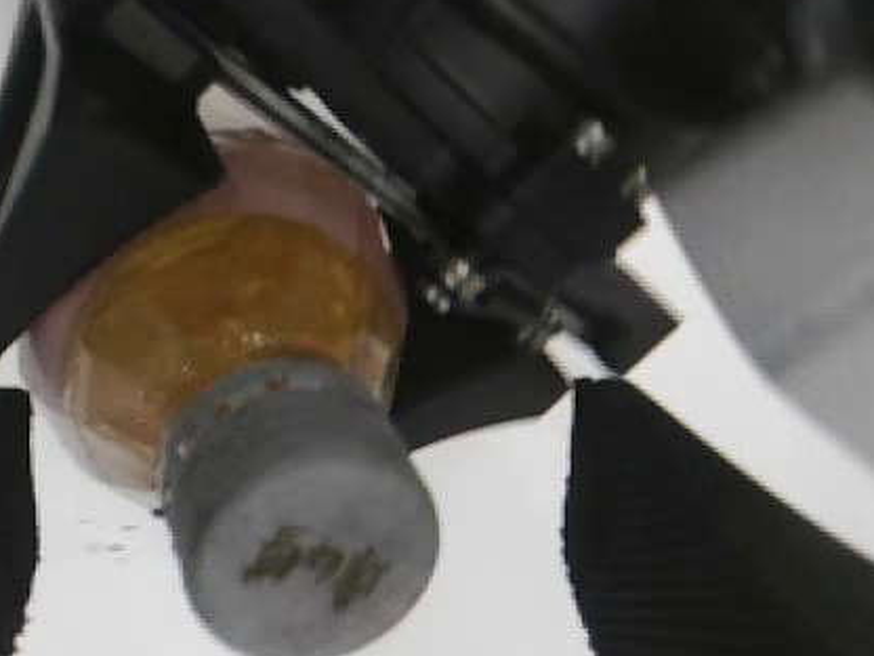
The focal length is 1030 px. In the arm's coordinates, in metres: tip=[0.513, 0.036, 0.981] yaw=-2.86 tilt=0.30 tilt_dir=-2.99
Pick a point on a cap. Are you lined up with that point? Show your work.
Cap: pixel (299, 539)
Spot straight below the gripper: (310, 467)
Offset right in the image ≈ -0.005 m
Offset up in the image ≈ 0.001 m
Image right, in the arm's axes = (cos(yaw), sin(yaw)) = (cos(-2.86), sin(-2.86)) = (-0.961, -0.278)
Image up, in the arm's axes = (-sin(yaw), cos(yaw)) = (0.278, -0.961)
Move = offset right × image right + offset up × image up = -0.005 × (-0.961, -0.278) + 0.001 × (0.278, -0.961) = (0.005, 0.000) m
Target = tip + move = (0.513, 0.036) + (0.005, 0.000) = (0.518, 0.036) m
Length of the move = √(0.005² + 0.000²) = 0.005 m
Lined up (within 0.02 m)? 0.005 < 0.02, so yes
